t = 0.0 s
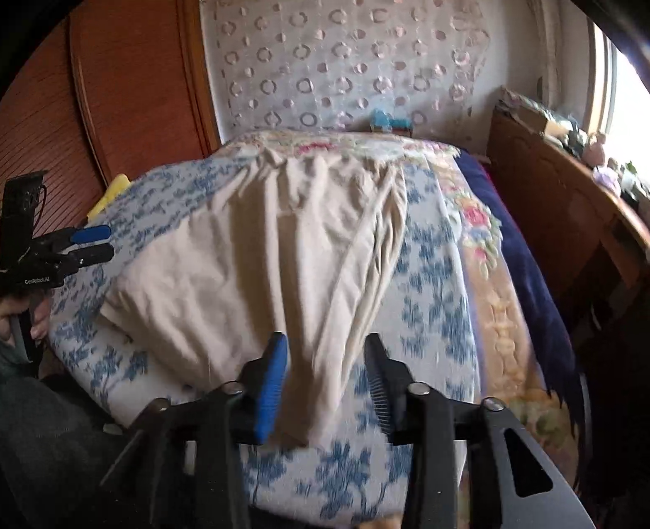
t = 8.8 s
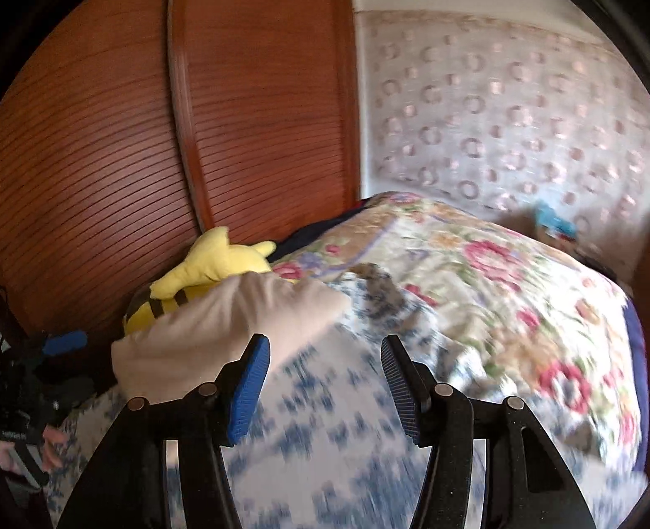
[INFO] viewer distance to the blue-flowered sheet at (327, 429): 25.9 centimeters
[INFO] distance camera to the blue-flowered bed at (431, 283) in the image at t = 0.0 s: 24.2 centimeters
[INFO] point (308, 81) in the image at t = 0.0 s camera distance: 165.4 centimeters
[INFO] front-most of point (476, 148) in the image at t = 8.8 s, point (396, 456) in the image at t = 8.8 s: point (396, 456) in the image at t = 8.8 s
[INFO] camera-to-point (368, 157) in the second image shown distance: 191.4 centimeters
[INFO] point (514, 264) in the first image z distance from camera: 62.7 centimeters
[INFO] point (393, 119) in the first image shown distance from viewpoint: 170.3 centimeters
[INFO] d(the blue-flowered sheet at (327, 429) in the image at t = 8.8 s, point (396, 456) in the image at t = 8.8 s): 8.9 centimeters
